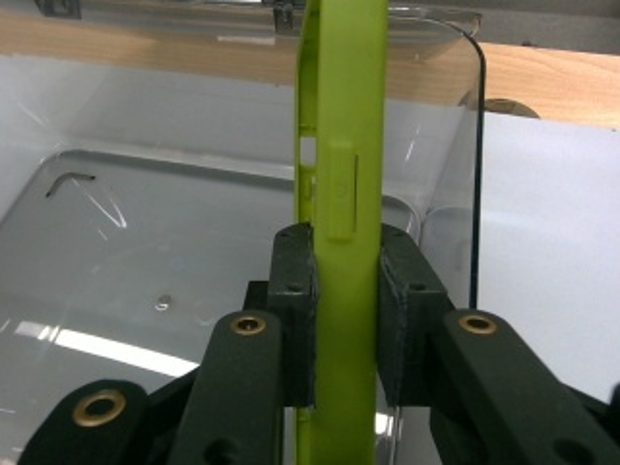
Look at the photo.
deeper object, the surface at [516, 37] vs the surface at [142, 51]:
the surface at [516, 37]
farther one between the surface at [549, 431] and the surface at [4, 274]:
the surface at [4, 274]
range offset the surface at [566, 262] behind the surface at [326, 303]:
11 centimetres
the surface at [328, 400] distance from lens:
9 centimetres
